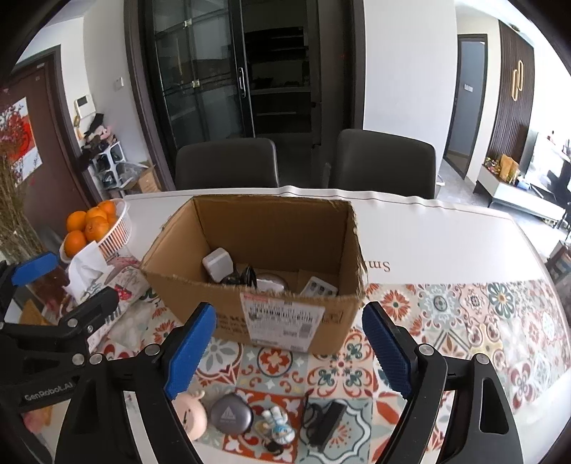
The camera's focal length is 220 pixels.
How far does pixel (239,372) lie from the point of view of this shot, in cm? Tell me briefly. -> Somewhere near 26.7 centimetres.
Depth ordering question: pixel (439,339) in front of pixel (244,411) relative to the camera? -> Nope
Which of pixel (398,86) and pixel (445,174) is at the front, depth-wise? Tell me briefly. -> It's pixel (398,86).
How far off is pixel (256,72) from whoever took this picture, in cm? Tell me briefly. -> It's 252.7 centimetres away.
